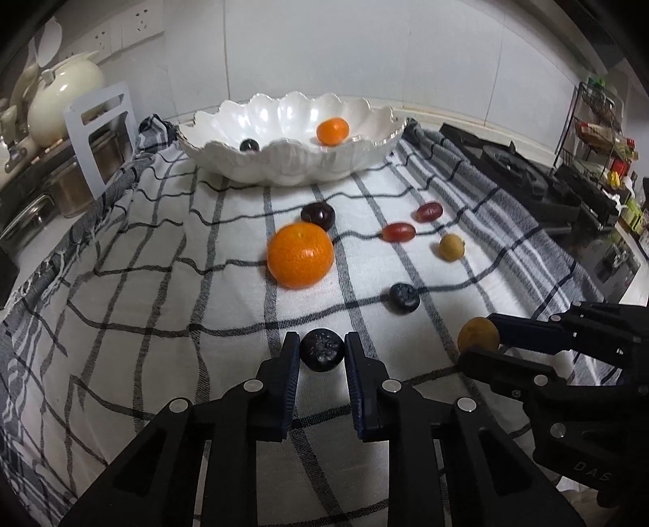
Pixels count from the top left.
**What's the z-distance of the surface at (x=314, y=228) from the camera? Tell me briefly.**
Estimated at 164 mm.

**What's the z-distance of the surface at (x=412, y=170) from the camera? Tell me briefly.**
Estimated at 294 mm.

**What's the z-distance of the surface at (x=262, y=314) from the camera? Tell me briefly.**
Estimated at 157 mm.

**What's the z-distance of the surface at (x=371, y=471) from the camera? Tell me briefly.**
Estimated at 98 mm.

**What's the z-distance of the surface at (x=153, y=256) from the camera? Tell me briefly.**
Estimated at 189 mm.

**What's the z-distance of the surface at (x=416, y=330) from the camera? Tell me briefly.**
Estimated at 153 mm.

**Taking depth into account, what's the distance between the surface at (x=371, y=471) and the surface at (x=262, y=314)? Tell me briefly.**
I'd say 116 mm.

